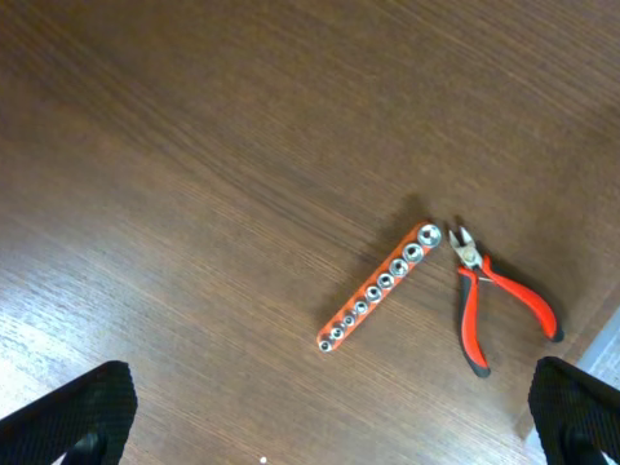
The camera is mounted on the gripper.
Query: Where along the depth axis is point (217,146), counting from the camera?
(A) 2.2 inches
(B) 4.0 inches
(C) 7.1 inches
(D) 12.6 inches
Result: D
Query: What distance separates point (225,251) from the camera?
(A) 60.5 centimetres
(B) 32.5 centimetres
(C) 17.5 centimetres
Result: B
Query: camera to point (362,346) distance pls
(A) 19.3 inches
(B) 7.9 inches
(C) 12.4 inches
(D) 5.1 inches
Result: C
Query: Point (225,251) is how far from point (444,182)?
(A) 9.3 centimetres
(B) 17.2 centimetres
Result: B
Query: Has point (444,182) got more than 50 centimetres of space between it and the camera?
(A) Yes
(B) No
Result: B
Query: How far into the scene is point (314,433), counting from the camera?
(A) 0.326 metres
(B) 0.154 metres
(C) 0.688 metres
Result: A
